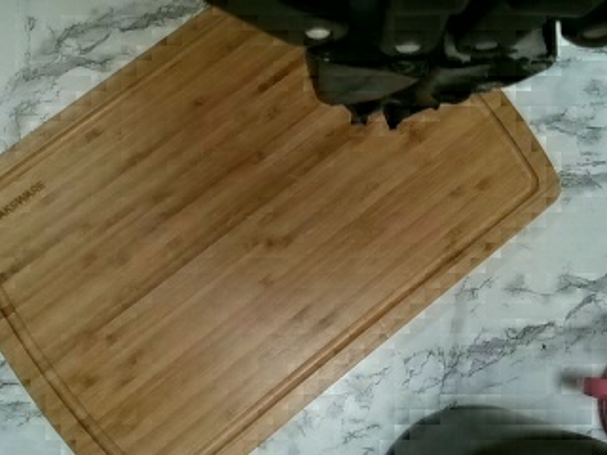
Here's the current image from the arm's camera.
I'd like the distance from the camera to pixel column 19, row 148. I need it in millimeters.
Looks like 453 millimetres.
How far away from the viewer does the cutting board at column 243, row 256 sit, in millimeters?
Estimated at 439 millimetres.
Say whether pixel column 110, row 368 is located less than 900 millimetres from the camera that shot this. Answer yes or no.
Yes.
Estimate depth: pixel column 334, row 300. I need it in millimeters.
435 millimetres from the camera.
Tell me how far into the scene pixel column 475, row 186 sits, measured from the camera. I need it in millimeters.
455 millimetres or so.
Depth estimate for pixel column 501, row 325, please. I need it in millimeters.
The camera is 451 millimetres from pixel column 501, row 325.
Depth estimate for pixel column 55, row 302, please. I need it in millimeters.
Approximately 429 millimetres.
